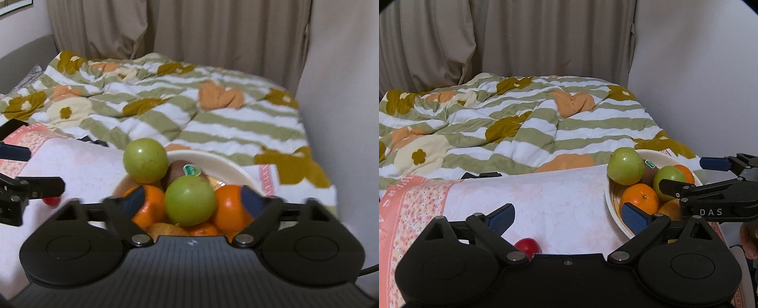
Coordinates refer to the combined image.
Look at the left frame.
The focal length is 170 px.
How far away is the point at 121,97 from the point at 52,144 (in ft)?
1.671

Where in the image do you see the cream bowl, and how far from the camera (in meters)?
[227, 163], 0.242 meters

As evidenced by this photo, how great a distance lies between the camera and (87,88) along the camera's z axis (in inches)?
32.22

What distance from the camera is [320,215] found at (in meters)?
0.068

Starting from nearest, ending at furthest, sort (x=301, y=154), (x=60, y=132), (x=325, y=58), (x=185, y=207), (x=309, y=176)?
(x=185, y=207)
(x=309, y=176)
(x=301, y=154)
(x=60, y=132)
(x=325, y=58)

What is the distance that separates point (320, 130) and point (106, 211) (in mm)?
952

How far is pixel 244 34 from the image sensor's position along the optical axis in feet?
3.276

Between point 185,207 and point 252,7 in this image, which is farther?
point 252,7

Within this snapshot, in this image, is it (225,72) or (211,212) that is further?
(225,72)

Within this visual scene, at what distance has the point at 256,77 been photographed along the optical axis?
3.481ft

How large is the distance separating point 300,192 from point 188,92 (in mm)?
569

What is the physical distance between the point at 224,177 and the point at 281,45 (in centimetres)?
119.9

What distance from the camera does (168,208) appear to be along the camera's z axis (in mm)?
167

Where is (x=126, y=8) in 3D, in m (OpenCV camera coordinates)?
(-0.451, -0.950, 0.891)

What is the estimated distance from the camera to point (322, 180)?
35.1 centimetres

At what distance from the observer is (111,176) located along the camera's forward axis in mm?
254

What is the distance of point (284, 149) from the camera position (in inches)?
21.94

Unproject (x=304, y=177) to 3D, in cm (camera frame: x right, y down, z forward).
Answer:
(27.1, 7.7, 36.0)
